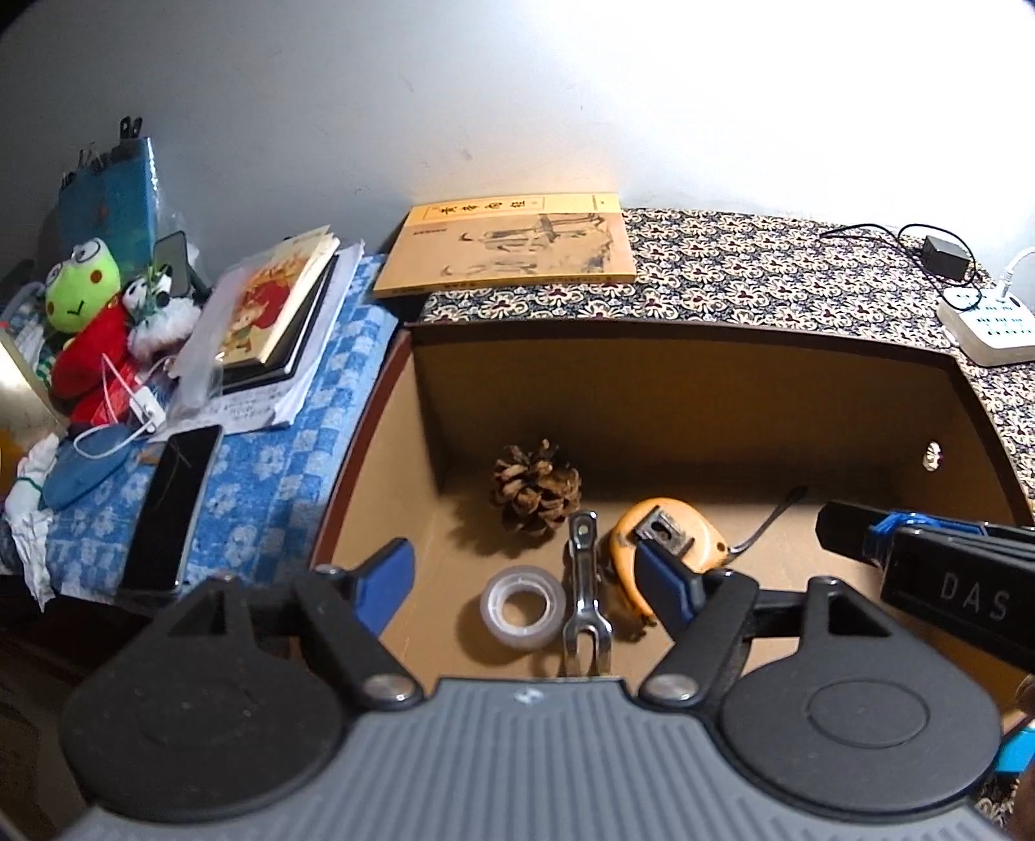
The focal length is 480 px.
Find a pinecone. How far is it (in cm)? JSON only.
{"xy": [536, 486], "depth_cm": 24.7}
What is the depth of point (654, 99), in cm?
41.2
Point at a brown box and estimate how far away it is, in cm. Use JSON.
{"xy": [680, 387], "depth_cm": 23.6}
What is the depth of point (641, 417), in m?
0.253
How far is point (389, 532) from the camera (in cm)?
21.7
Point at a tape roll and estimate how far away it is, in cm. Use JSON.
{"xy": [522, 607], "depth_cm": 23.6}
